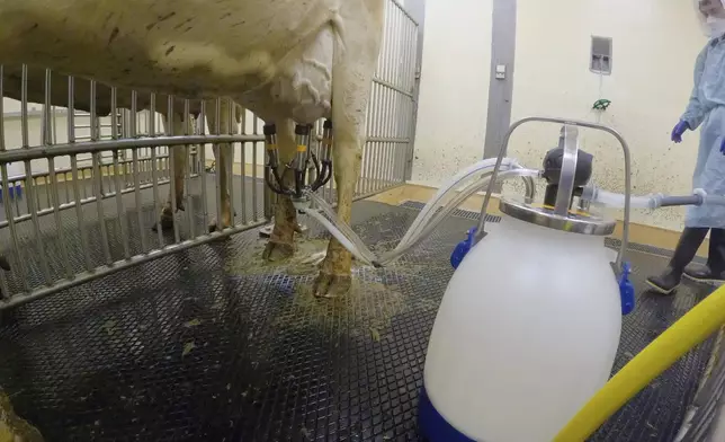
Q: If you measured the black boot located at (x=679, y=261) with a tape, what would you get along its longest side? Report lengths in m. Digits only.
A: 0.356
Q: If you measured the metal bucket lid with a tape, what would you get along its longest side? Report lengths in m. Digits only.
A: 0.216
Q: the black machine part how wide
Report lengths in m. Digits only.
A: 0.104
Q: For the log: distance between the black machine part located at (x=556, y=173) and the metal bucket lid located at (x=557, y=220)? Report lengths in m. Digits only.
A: 0.113
